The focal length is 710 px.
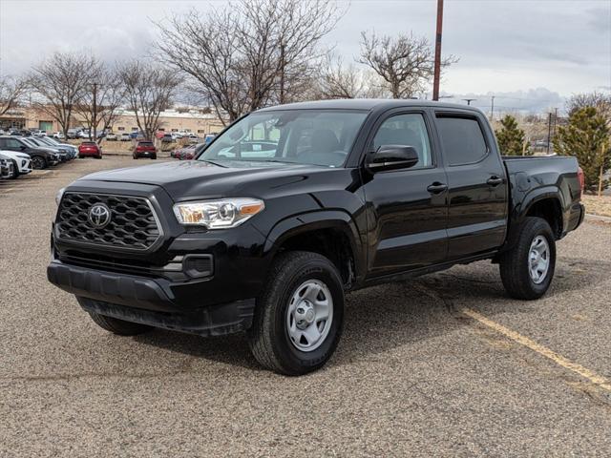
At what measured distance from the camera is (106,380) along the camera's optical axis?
14.9 ft

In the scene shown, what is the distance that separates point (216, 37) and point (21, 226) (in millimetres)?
11106

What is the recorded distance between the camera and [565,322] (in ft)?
20.2

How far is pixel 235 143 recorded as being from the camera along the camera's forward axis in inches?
233

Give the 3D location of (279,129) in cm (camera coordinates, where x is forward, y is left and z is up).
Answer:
(578, 21, 81)

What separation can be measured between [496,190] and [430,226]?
111 cm

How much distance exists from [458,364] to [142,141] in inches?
1932

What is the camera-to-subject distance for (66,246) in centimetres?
468

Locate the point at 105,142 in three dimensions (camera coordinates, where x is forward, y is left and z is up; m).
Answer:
(78.19, 22.01, 9.51)

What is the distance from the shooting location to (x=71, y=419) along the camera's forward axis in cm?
391

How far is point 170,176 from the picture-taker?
14.9 ft

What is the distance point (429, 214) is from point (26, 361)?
10.4 feet

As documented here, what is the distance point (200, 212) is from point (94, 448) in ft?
4.76

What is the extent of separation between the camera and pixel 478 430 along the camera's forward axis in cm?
381

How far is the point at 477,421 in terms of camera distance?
12.9 ft

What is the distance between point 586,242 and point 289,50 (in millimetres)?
12438

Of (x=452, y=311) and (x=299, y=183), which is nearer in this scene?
(x=299, y=183)

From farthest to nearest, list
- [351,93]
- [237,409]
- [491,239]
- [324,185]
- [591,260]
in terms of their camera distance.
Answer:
[351,93]
[591,260]
[491,239]
[324,185]
[237,409]

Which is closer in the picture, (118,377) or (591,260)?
(118,377)

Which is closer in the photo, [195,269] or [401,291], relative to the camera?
[195,269]

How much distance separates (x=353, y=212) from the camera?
4.92 meters

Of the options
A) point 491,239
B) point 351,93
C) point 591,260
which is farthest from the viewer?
point 351,93

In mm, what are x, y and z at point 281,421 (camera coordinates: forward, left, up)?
(3906, 134, -1058)
